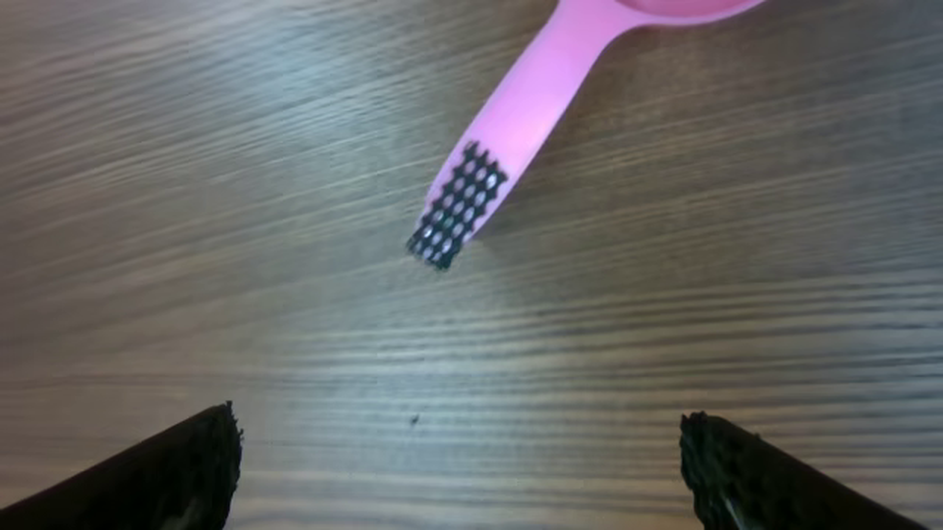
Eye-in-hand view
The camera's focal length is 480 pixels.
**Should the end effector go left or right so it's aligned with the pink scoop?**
Right for the pink scoop.

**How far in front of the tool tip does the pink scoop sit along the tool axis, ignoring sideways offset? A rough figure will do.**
8 cm forward.

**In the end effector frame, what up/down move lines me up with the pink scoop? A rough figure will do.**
Looks like 4 cm up.

